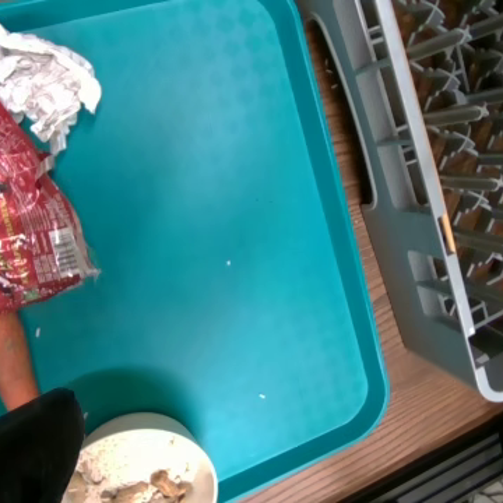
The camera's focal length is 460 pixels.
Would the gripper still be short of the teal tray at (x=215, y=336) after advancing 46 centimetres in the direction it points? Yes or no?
No.
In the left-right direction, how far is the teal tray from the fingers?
Left: 6.9 centimetres.
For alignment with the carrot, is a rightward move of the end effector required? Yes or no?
No.
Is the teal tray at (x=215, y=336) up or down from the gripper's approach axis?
Down.
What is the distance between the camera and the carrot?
30.3 centimetres.
